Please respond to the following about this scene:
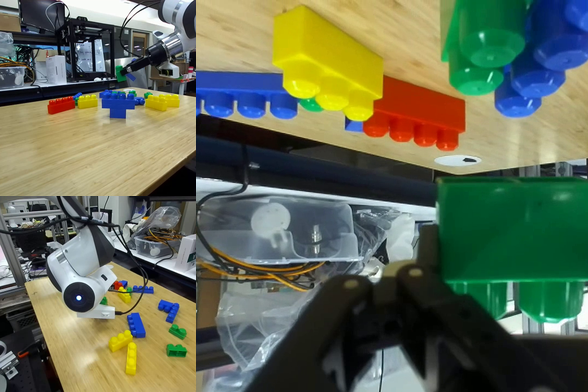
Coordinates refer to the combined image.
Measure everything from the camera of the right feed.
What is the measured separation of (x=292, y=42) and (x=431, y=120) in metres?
0.183

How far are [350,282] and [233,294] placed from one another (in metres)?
0.966

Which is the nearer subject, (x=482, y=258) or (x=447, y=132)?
(x=482, y=258)

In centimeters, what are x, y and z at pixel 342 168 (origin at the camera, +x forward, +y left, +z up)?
(91.6, 10.7, 6.0)

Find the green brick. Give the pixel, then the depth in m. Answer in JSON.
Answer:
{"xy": [523, 232], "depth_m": 0.140}

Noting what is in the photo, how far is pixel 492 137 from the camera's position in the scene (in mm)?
637

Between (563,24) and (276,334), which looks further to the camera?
(276,334)

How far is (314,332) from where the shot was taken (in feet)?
0.318

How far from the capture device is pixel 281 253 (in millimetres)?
836

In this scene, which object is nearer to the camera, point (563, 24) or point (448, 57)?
point (563, 24)

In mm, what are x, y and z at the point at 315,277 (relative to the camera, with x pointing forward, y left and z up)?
(960, 173, -191)

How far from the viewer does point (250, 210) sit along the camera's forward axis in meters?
0.889

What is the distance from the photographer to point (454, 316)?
9.2 cm

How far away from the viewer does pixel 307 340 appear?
95 mm

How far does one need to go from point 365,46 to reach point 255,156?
466mm

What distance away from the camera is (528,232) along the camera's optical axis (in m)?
0.140

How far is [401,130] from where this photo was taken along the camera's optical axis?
0.426 meters

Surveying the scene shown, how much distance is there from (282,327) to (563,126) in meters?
0.756
